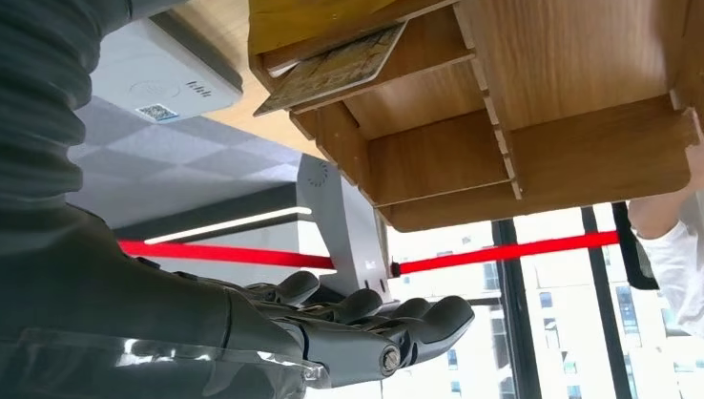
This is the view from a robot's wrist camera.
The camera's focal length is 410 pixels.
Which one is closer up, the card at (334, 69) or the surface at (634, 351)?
the card at (334, 69)

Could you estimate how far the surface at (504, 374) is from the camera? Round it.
3.4 metres

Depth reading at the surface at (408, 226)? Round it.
0.3 metres

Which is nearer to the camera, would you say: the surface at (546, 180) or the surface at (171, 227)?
the surface at (546, 180)

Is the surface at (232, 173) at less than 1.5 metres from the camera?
no

